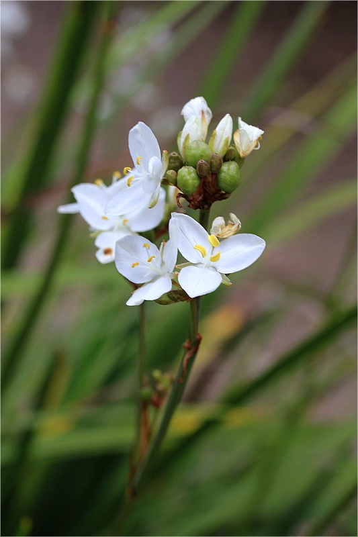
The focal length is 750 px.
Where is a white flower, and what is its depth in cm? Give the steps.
Location: (112, 223)
Opposite edges: (60, 206), (156, 225)
Span in the image = √((156 - 60)² + (225 - 206)²) = 98 px
Real span ≈ 2.9 cm
Distance = focal length × real span / span in the image = 750 × 2.9 / 98 = 22.2 cm
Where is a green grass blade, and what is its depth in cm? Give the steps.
Location: (295, 356)
Opposite edges: (226, 403), (356, 311)
Span in the image = √((356 - 226)² + (403 - 311)²) = 159 px
Real span ≈ 5.1 cm
Distance = focal length × real span / span in the image = 750 × 5.1 / 159 = 24.1 cm
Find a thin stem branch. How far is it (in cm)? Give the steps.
Location: (168, 407)
Opposite edges: (117, 533), (208, 211)
Span in the image = √((208 - 117)² + (533 - 211)²) = 335 px
Real span ≈ 9.1 cm
Distance = focal length × real span / span in the image = 750 × 9.1 / 335 = 20.4 cm
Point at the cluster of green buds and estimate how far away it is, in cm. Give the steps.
Location: (209, 158)
Opposite edges: (191, 207), (226, 114)
Span in the image = √((226 - 191)² + (207 - 114)²) = 99 px
Real span ≈ 2.6 cm
Distance = focal length × real span / span in the image = 750 × 2.6 / 99 = 19.7 cm
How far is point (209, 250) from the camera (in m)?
0.192
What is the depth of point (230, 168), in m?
0.192
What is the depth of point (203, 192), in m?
0.192
